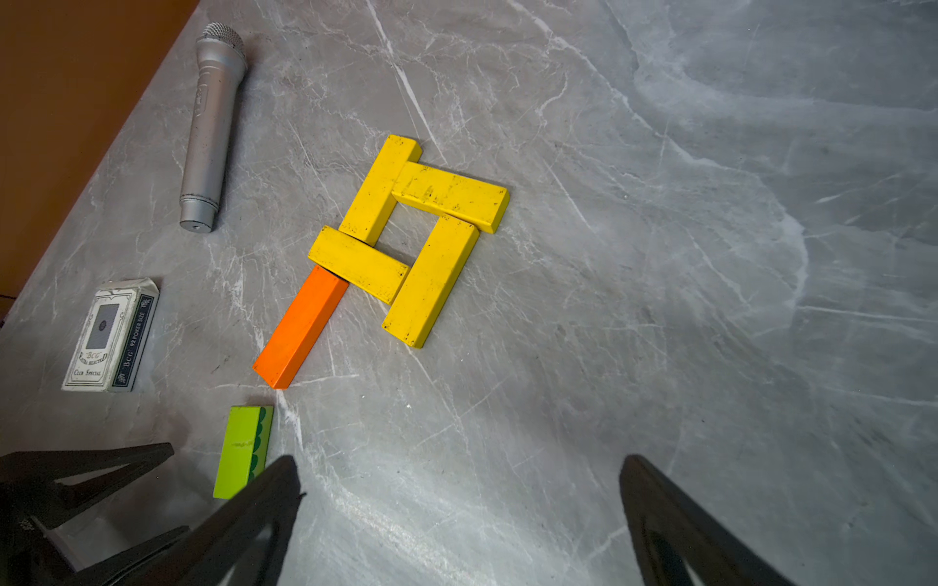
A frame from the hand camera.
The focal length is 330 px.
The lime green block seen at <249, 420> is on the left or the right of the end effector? left
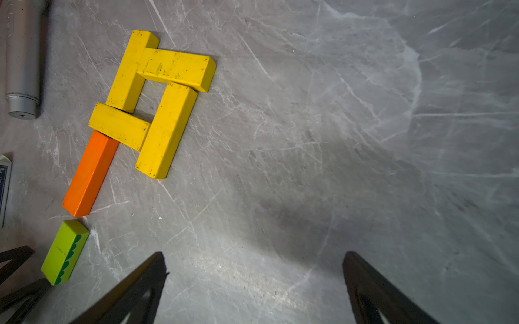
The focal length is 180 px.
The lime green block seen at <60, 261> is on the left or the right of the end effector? left
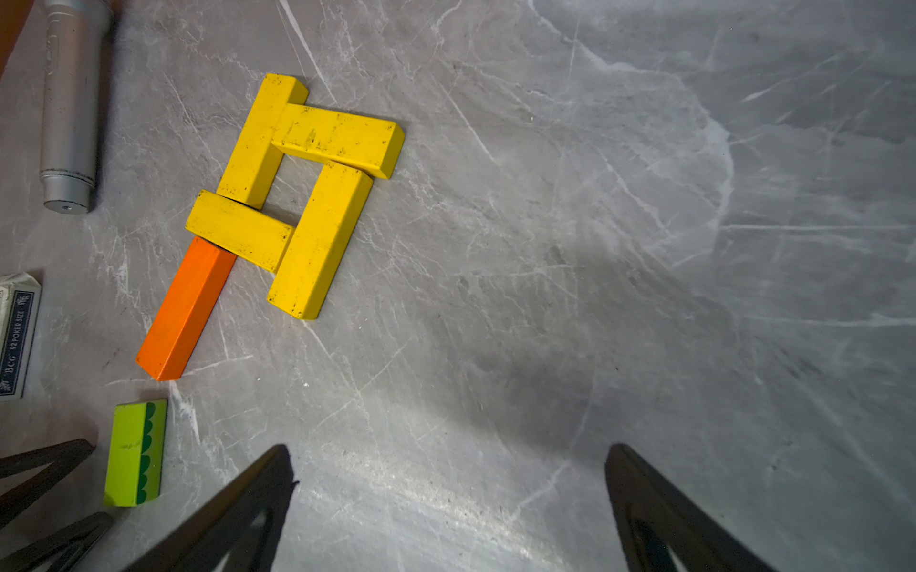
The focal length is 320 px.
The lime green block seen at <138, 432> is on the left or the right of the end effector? left
